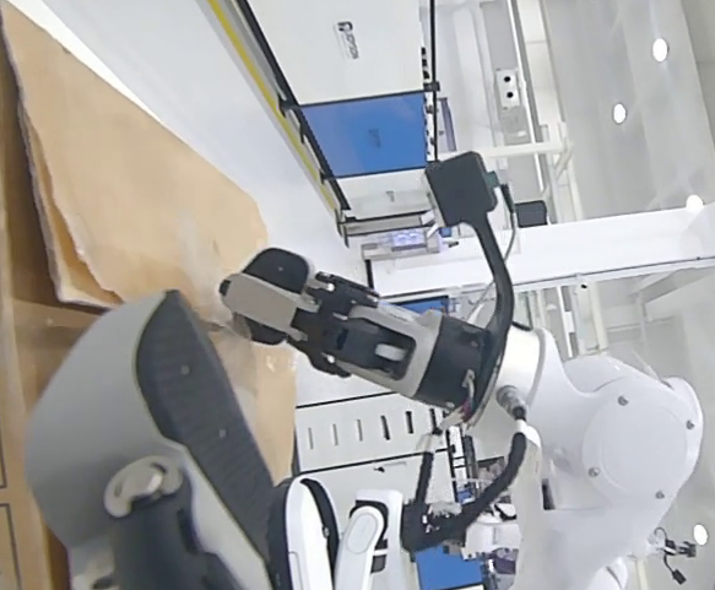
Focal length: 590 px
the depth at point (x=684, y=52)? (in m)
5.368
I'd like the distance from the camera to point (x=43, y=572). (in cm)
21.4
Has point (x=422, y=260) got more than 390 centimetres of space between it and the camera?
Yes
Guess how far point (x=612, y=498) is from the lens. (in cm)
32.0
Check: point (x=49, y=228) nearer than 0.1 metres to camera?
No
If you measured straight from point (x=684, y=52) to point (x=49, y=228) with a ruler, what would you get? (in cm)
660.4
